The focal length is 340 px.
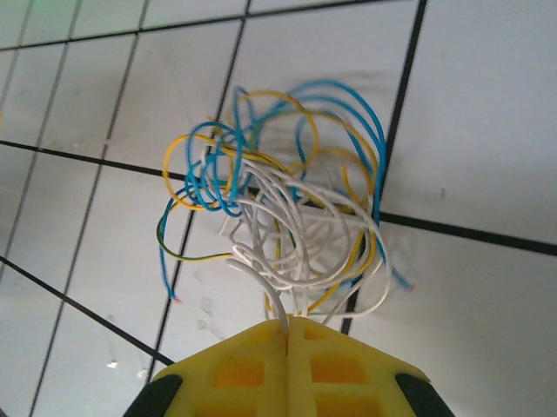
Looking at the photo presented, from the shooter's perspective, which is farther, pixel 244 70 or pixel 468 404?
pixel 244 70

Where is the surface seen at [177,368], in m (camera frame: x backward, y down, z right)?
(-0.066, 0.030, -0.019)

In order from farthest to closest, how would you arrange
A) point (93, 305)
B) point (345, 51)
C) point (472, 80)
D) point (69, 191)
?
point (69, 191), point (93, 305), point (345, 51), point (472, 80)

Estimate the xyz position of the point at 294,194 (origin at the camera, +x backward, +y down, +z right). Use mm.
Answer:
(-154, -8, 7)

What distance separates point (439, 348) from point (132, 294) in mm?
169

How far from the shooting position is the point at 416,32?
0.483 ft

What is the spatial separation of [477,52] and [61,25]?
349 millimetres

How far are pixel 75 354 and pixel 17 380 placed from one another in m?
0.07

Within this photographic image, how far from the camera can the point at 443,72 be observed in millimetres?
139

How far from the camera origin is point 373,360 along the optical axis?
0.07 metres

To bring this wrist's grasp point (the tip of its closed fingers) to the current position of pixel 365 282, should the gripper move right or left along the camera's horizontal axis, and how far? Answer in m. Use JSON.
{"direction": "right", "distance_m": 0.034}

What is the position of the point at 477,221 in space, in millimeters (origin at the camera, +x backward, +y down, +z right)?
(-124, 4, 73)

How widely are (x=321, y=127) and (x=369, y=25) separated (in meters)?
0.05

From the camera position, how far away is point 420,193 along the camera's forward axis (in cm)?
13.6

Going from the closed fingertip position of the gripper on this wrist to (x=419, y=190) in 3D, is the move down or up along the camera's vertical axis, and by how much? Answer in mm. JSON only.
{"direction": "up", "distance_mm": 43}

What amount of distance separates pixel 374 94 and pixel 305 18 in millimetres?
62

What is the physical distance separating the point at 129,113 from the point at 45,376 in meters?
0.19

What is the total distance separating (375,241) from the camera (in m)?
0.14

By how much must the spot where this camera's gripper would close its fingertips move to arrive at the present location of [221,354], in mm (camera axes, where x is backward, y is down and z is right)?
(21, -5, -14)

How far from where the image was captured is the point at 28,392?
24.3cm

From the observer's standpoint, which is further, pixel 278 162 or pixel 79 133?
pixel 79 133

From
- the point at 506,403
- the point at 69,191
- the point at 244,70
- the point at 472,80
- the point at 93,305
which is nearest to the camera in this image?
the point at 506,403

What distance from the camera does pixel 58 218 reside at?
26.2cm

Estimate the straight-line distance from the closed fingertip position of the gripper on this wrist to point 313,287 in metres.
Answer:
0.05

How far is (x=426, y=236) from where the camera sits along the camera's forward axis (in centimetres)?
13.2

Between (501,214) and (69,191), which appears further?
(69,191)

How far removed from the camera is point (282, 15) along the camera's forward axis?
186mm
